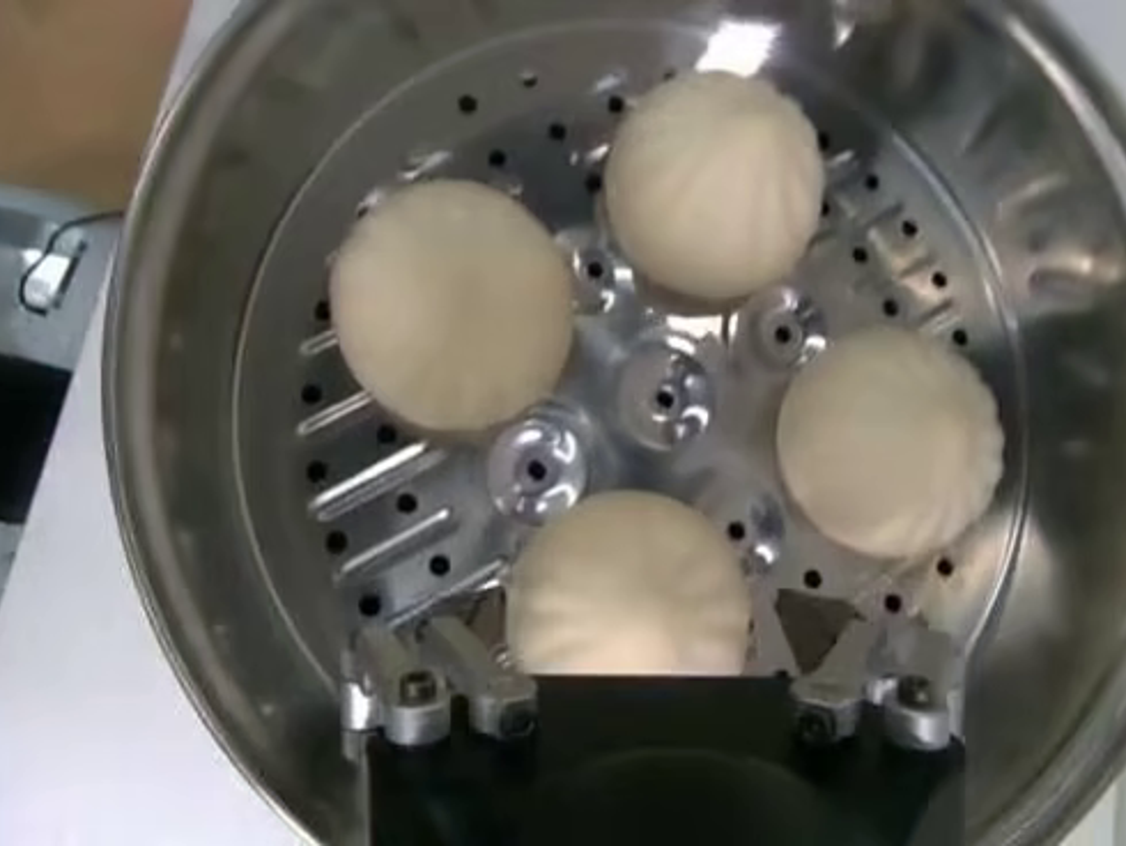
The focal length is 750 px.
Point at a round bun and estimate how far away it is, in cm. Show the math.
Pixel: (451, 281)
Endpoints: (451, 182), (451, 431)
Span in the image = 431 - 182 = 249 px
Physical span ≈ 7.5 cm
Depth = focal length · physical span / span in the image = 750 · 7.5 / 249 = 22.6 cm
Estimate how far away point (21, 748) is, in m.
0.348
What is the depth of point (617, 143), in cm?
24.6
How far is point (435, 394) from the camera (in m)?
0.226
